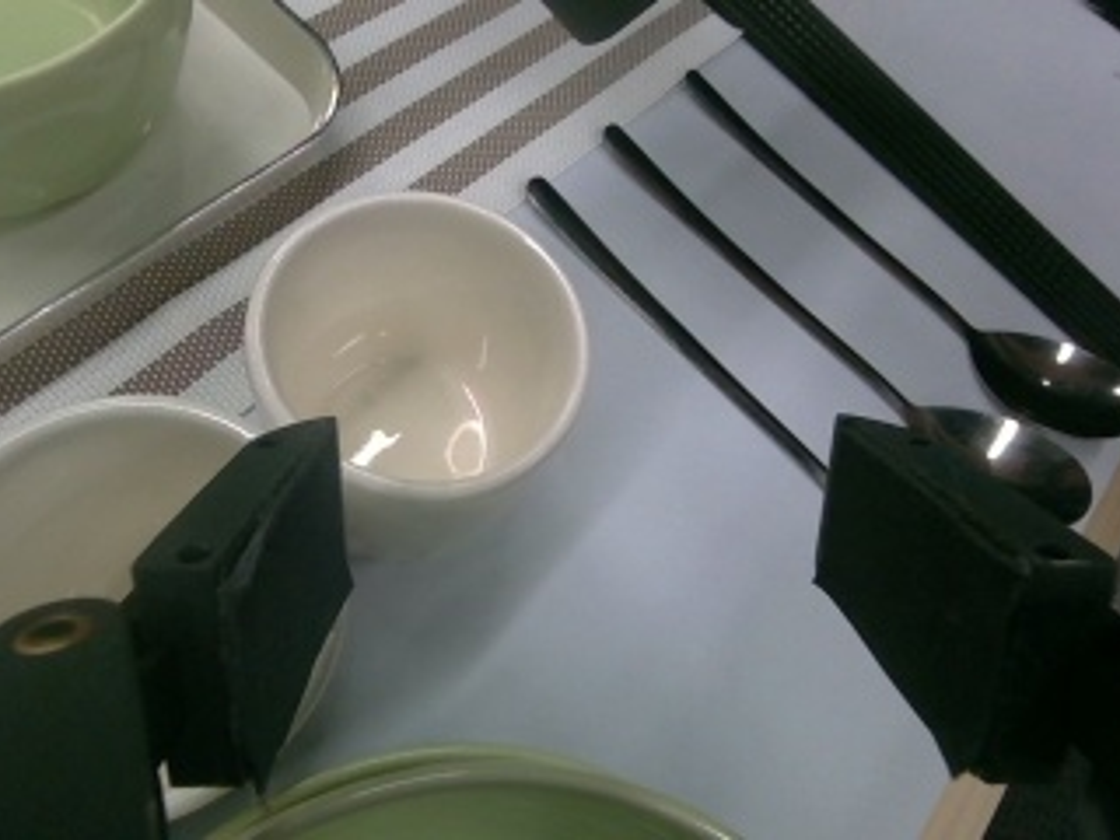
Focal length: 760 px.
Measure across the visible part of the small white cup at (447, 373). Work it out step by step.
True size: about 6.0 cm
Edge pixels: (302, 234), (537, 459)
Size in the image = sqrt((537 - 302)^2 + (459 - 234)^2) = 325 px
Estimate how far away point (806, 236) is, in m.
0.26
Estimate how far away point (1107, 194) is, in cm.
29.9
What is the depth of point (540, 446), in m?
0.13
